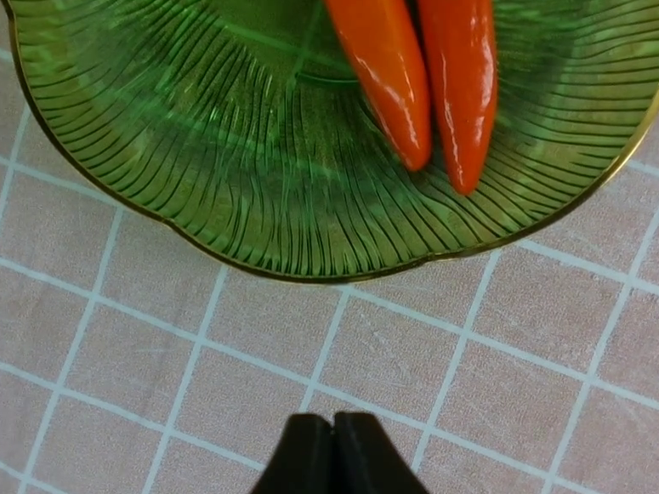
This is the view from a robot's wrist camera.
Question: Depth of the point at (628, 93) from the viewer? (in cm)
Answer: 26.7 cm.

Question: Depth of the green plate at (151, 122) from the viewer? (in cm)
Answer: 29.4 cm.

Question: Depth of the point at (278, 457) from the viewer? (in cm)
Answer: 9.9 cm.

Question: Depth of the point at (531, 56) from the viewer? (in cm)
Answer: 28.9 cm.

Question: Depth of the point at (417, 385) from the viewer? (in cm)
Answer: 30.2 cm.

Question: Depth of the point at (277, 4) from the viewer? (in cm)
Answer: 30.2 cm.

